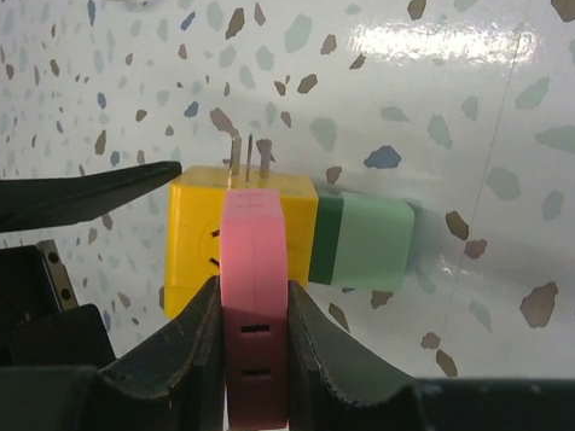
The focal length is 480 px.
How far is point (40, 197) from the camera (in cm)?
18.8
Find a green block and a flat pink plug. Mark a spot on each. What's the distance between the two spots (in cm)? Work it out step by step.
Green block: pixel (360, 242), depth ≈ 21.1 cm
Flat pink plug: pixel (254, 287), depth ≈ 11.6 cm
Offset in the image plane ≈ 4.7 cm
Depth offset = 21.1 − 11.6 = 9.5 cm
Straight-line distance = √(offset in the image plane² + depth offset²) = √(4.7² + 9.5²) = 10.6 cm
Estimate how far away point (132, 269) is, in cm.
40.5
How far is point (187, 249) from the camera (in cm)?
18.9
